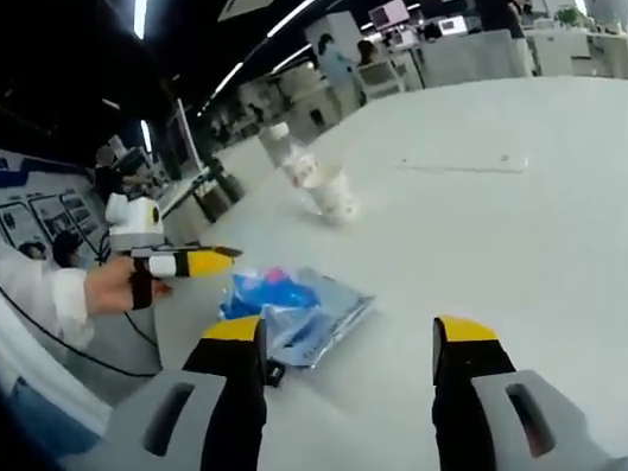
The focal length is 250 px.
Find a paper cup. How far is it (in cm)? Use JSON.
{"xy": [328, 188], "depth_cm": 36.3}
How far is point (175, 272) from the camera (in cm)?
21.5
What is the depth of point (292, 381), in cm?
20.9
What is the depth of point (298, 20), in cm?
387.1
